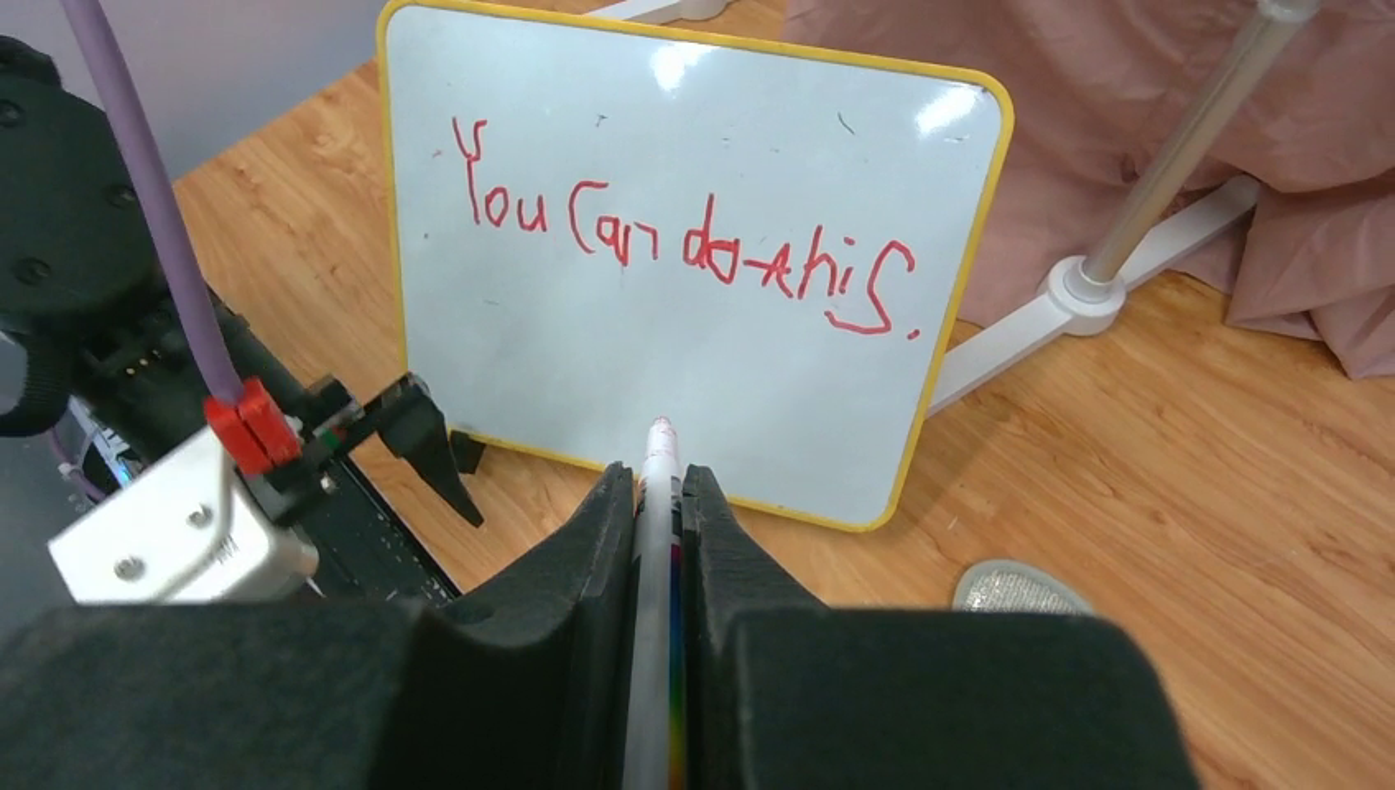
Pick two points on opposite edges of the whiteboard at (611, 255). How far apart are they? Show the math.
Real span ≈ 34.4 cm
Edges: (393, 223), (956, 307)
Span in pixels = √((956 − 393)² + (307 − 223)²) = 569 px
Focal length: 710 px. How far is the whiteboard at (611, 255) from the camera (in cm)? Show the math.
Distance = focal length × real span / span in pixels = 710 × 34.4 / 569 = 42.9 cm
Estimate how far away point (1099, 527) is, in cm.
47.7
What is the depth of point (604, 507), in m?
0.117
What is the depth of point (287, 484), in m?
0.195
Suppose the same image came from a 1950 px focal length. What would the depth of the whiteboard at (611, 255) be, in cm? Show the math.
Distance = focal length × real span / span in pixels = 1950 × 34.4 / 569 = 117.9 cm
